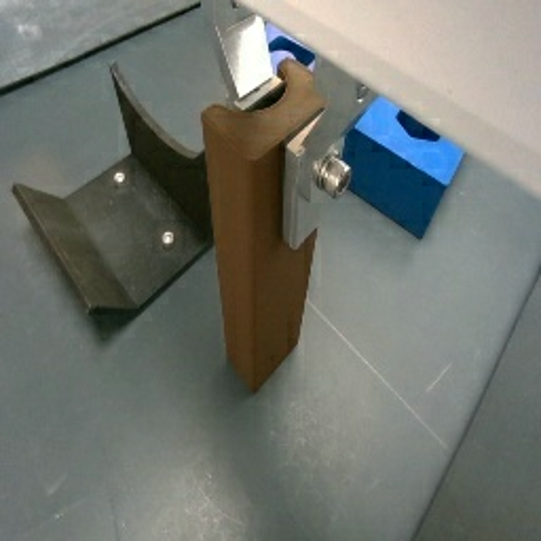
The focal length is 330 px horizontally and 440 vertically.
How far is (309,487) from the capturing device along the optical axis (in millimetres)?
201

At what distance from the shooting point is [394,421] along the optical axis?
0.726 ft

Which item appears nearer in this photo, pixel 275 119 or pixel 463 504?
pixel 275 119

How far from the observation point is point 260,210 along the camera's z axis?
12.3 centimetres

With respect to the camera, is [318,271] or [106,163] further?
[106,163]

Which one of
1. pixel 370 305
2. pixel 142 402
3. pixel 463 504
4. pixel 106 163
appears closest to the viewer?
pixel 463 504

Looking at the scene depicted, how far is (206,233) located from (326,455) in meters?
0.16

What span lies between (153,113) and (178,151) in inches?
5.83

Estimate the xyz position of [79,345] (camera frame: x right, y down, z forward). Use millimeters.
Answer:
(-134, 41, 237)

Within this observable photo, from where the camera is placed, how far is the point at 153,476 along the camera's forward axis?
20.0cm

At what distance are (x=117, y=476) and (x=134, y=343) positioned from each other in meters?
0.07

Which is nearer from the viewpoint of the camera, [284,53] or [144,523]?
[144,523]

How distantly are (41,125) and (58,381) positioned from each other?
233 mm

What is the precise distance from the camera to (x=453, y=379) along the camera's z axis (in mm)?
236

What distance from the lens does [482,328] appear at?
256 mm

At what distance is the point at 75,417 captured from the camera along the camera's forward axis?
8.41 inches

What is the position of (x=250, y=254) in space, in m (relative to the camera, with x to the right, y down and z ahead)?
(-0.006, -0.005, 0.136)

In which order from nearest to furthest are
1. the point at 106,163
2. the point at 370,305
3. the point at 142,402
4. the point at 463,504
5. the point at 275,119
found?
the point at 275,119 < the point at 463,504 < the point at 142,402 < the point at 370,305 < the point at 106,163

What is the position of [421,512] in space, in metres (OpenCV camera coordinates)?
(0.095, 0.110, 0.197)

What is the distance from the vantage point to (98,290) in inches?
8.93

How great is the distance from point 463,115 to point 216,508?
7.67 inches

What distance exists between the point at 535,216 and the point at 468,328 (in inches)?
5.49

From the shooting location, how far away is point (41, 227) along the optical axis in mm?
237
